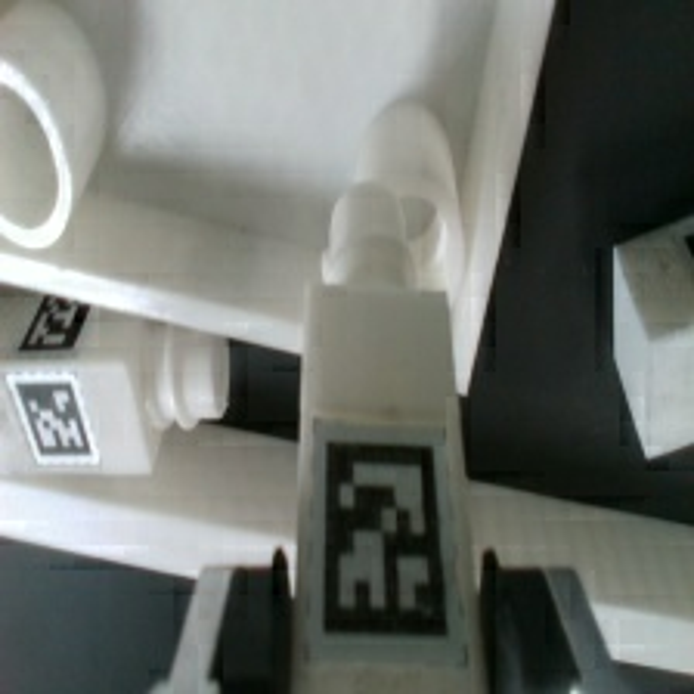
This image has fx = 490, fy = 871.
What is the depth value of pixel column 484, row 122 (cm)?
14.4 cm

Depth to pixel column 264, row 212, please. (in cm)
17.0 cm

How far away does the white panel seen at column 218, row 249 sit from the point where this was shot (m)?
0.167 m

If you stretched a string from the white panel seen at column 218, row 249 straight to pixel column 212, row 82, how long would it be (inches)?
1.2 in

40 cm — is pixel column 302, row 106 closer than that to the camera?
Yes

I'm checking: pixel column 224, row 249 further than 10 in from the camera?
No

